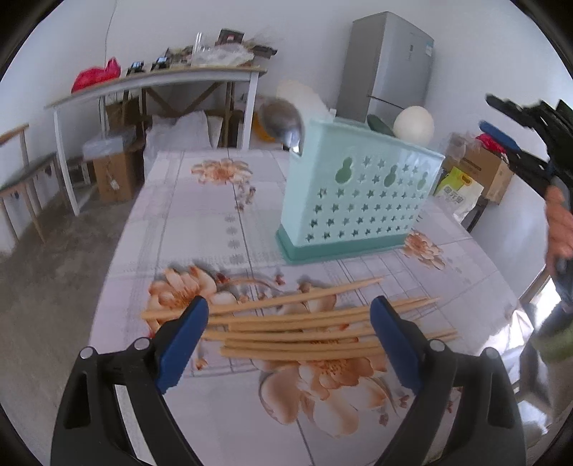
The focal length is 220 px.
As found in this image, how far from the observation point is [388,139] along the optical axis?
0.530 ft

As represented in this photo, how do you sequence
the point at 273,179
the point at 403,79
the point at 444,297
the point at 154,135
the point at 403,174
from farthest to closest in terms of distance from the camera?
1. the point at 403,79
2. the point at 154,135
3. the point at 273,179
4. the point at 444,297
5. the point at 403,174

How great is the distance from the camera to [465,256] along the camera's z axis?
301mm

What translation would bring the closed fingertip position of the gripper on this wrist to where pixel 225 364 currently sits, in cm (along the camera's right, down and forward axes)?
(-4.3, 5.1, 0.2)

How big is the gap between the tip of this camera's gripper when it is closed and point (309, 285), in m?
0.078

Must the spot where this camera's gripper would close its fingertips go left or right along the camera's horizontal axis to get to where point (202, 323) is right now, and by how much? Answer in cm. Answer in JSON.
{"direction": "left", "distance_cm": 4.0}

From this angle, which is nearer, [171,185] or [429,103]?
[171,185]

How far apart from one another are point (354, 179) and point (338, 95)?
2183 millimetres

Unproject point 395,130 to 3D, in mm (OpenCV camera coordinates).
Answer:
(120, -122, 200)

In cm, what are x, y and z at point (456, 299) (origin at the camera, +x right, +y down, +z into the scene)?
(22.1, 7.6, 21.6)

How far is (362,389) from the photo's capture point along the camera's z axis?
0.129m

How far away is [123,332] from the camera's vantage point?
12.6 centimetres

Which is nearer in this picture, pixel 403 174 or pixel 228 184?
pixel 403 174

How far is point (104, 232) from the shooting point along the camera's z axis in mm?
825

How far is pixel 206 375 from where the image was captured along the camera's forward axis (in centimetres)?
12.3

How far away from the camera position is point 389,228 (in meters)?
0.250

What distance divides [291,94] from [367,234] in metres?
0.169

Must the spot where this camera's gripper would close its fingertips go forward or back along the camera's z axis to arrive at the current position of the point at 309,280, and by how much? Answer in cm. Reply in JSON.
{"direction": "forward", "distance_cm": 8.0}

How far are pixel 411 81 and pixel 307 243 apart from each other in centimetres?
201.3

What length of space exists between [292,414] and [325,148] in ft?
0.619

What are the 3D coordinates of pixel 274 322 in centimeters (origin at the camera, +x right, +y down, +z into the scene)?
(-1.0, 6.5, 16.8)

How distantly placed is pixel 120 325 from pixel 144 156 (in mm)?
1269

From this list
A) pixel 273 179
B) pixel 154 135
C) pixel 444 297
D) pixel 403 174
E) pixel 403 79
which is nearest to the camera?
pixel 403 174

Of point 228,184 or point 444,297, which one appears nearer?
point 444,297

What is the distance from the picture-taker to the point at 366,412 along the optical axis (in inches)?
4.48

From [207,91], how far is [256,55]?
1.866ft

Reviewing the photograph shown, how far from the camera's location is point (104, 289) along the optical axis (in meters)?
0.151
